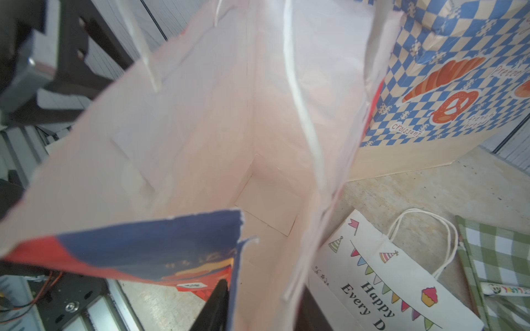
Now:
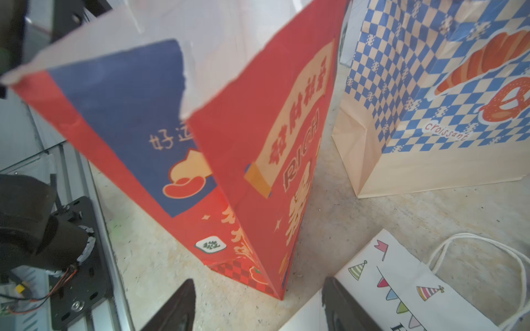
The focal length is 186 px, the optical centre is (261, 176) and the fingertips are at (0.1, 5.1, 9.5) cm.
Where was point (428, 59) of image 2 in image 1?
[399, 74]
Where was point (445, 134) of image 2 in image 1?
[405, 132]
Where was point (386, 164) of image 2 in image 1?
[360, 156]
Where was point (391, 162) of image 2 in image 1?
[363, 154]
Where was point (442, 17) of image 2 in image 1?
[413, 41]
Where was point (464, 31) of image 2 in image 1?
[428, 57]
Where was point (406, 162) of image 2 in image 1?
[374, 153]
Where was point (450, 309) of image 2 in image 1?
[401, 267]
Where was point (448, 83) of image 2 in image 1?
[412, 94]
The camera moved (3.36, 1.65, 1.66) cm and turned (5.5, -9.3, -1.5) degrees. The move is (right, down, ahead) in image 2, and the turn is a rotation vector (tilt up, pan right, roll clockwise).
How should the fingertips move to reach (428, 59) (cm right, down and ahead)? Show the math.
Same point in image 1: (399, 74)
Lens distortion: small
Without the rotation = (399, 74) rotated by (-5.5, 9.3, 1.5) degrees = (447, 87)
Shift in y = 87 − 59 = 28 px
Pixels from centre = 87 − 176 = -89 px
Depth = (focal length × move down − pixels from centre × move ahead) ÷ shift = (186 × 1.65 − (-89) × 1.66) ÷ 28 = (306.9 − (-147.74)) ÷ 28 = 454.64 ÷ 28 = 16.2 cm
Right of the camera ≈ 14.5 cm
Down from the camera ≈ -9.5 cm
From the fingertips = (right, down, depth) − fingertips = (14.5, -9.5, 16.2) − (0.1, 5.1, 9.5) = (14.4, -14.6, 6.7) cm
Would closing now pinch that exact spot? no
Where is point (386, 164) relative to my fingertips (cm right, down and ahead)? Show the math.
Same point in image 1: (360, 156)
Lens distortion: small
Without the rotation = (360, 156) rotated by (-5.5, 9.3, 1.5) degrees = (402, 176)
Shift in x = 402 − 386 = 16 px
Pixels from centre = 402 − 261 = 141 px
Depth = (focal length × move right − pixels from centre × move ahead) ÷ shift = (186 × 3.36 − 141 × 1.66) ÷ 16 = (624.96 − 234.06) ÷ 16 = 390.9 ÷ 16 = 24.4 cm
Right of the camera ≈ 16.5 cm
Down from the camera ≈ -1.4 cm
From the fingertips = (right, down, depth) − fingertips = (16.5, -1.4, 24.4) − (0.1, 5.1, 9.5) = (16.4, -6.5, 14.9) cm
Would closing now pinch that exact spot? no
